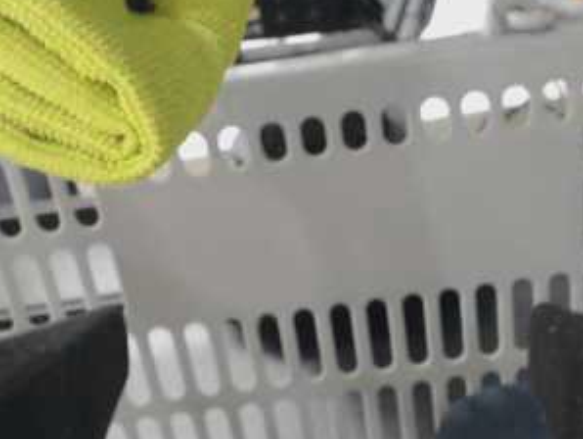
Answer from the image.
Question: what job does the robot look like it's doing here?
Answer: Moving folded fabric at a basket

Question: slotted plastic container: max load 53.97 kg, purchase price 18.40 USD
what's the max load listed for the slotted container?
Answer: 53.97 kg

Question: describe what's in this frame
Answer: A folded yellow-green knitted fabric item is at the upper left, in front of a light grey plastic basket with rows of slots, with dark gripper parts at the lower edges.

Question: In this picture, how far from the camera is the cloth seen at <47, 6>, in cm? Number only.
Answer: 21.7

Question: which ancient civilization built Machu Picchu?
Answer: The Inca

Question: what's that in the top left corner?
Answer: It's a folded piece of yellow-green knitted fabric.

